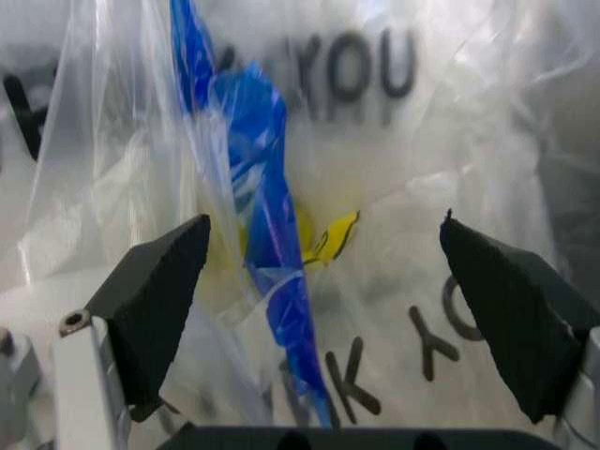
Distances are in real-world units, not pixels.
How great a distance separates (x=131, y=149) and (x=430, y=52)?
17.8cm

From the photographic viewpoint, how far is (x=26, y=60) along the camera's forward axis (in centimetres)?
12.8

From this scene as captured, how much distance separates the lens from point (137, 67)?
14.8 cm

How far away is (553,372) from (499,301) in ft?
0.071

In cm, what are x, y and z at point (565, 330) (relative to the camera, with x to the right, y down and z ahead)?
(6.3, 1.8, 7.2)

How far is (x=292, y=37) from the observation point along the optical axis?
17.3 centimetres

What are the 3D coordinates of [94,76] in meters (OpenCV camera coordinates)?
(-0.098, -0.054, 0.144)

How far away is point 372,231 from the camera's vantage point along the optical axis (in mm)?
227

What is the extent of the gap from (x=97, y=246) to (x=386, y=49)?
18.3 centimetres

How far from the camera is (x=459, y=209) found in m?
0.219

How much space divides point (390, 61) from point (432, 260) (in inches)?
4.39

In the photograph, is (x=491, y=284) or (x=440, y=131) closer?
(x=491, y=284)

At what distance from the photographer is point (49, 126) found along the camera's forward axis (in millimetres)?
139

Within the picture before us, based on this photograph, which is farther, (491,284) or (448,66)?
(448,66)

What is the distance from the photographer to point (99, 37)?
14.1 cm

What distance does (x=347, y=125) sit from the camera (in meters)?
0.195

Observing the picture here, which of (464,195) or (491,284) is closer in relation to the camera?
(491,284)

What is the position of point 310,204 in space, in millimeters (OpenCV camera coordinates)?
(9, -12, 219)

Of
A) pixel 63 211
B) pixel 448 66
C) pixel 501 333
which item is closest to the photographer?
pixel 501 333

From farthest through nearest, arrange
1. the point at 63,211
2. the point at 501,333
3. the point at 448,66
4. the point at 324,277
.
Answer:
the point at 324,277, the point at 448,66, the point at 63,211, the point at 501,333

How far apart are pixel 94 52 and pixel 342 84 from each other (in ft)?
0.427

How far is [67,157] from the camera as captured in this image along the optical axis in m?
0.147

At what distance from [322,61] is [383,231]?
0.101m
